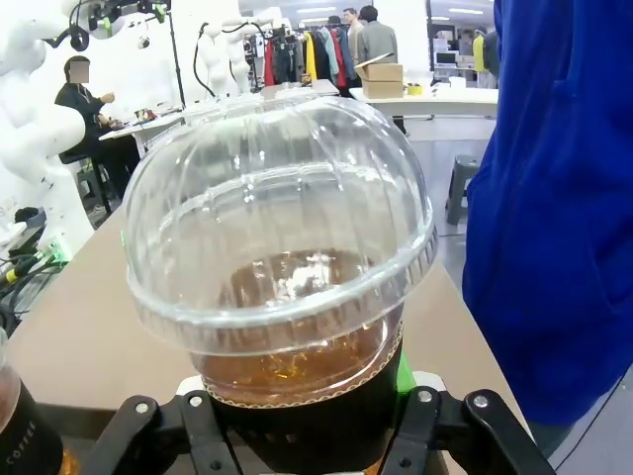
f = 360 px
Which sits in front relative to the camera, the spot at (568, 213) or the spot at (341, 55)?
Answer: the spot at (568, 213)
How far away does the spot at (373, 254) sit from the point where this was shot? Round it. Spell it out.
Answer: nine centimetres
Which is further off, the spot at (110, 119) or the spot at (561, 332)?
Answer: the spot at (110, 119)
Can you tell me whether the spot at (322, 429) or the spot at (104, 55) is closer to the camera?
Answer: the spot at (322, 429)
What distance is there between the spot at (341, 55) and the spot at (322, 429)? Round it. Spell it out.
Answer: four hundred thirty-three centimetres
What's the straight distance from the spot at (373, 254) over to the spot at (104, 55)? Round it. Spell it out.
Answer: three hundred seventeen centimetres
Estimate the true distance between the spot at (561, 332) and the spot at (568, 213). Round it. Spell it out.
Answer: fourteen centimetres
